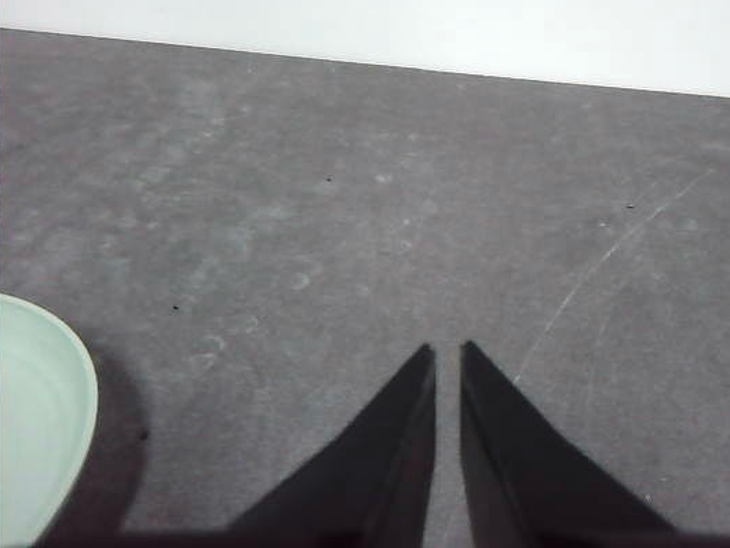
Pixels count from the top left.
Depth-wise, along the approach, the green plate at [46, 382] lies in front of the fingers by 0.115 metres.
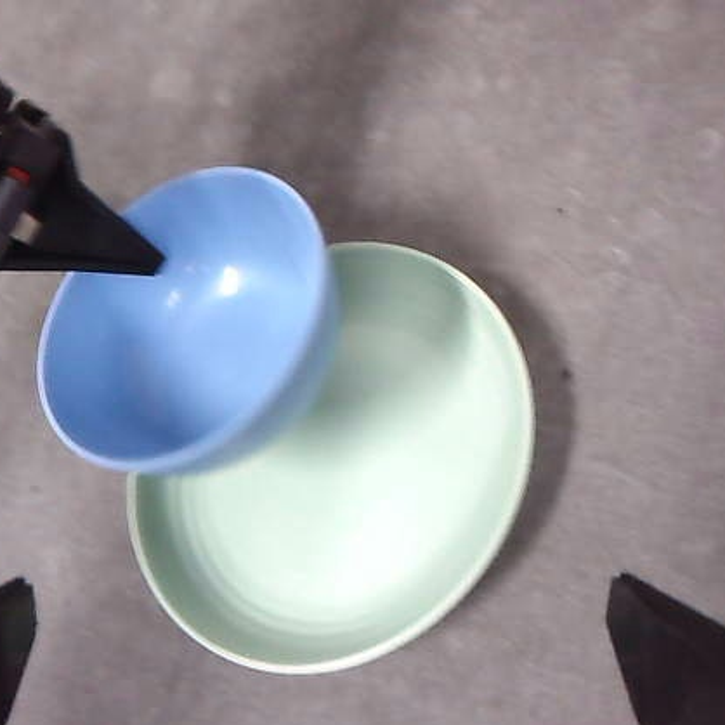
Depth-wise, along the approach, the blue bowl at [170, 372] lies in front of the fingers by 0.246 metres.
